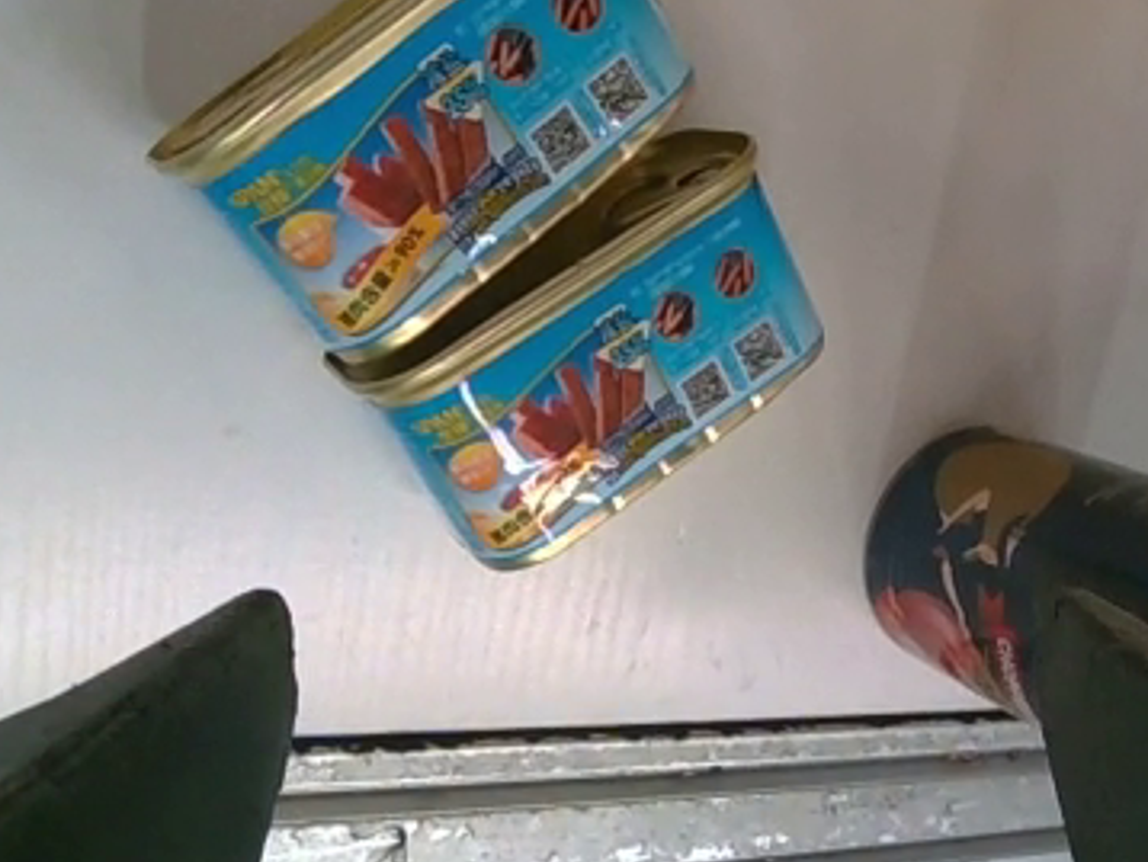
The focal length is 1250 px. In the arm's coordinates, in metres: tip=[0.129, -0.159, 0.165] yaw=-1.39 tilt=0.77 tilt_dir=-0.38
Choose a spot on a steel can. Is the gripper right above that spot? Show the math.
Steel can: pixel (431, 126)
Where the gripper would land: (407, 444)
Error right in the image ≈ 0.006 m
Error up in the image ≈ 0.060 m
Image right, in the arm's axes = (cos(yaw), sin(yaw)) = (cos(-1.39), sin(-1.39)) = (0.180, -0.984)
Image up, in the arm's axes = (-sin(yaw), cos(yaw)) = (0.984, 0.180)
Move = error right * image right + error up * image up = 0.006 * (0.180, -0.984) + 0.060 * (0.984, 0.180) = (0.060, 0.005) m
Target = tip + move = (0.129, -0.159) + (0.060, 0.005) = (0.189, -0.154) m
Length of the move = sqrt(0.060^2 + 0.005^2) = 0.060 m
Lined up (within 0.02 m)? 0.060 >= 0.02, so no
